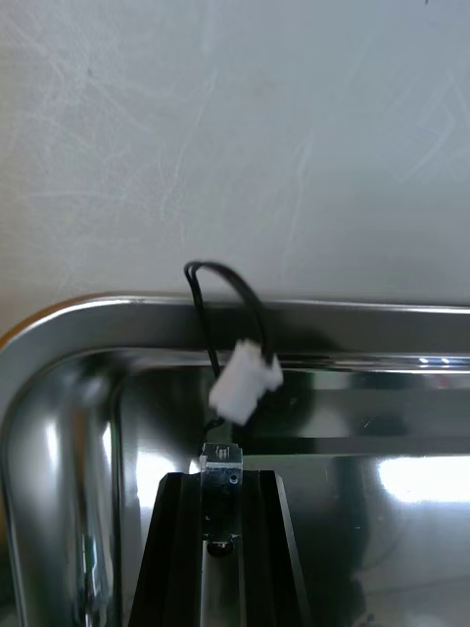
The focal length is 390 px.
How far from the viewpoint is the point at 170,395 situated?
4.56 inches

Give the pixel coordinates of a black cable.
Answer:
[203, 313]

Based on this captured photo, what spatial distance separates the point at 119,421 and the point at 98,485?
22 millimetres

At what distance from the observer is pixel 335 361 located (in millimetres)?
114

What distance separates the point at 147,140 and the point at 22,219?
4.0 centimetres

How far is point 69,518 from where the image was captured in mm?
113

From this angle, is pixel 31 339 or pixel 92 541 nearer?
pixel 31 339

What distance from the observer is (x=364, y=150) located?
0.102m

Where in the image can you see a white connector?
[245,383]

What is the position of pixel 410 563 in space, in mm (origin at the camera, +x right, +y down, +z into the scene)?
(67, 94, 138)

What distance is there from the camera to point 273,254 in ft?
0.355

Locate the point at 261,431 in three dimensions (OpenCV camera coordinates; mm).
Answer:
(11, 40, 120)

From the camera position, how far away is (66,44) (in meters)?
0.093

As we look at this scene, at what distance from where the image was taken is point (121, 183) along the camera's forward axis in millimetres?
102

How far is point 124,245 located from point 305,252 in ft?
0.165

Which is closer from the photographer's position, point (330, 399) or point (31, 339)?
point (31, 339)

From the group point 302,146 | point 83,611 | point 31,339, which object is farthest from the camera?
point 83,611

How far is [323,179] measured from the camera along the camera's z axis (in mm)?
104

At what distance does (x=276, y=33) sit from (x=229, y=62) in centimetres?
1.3
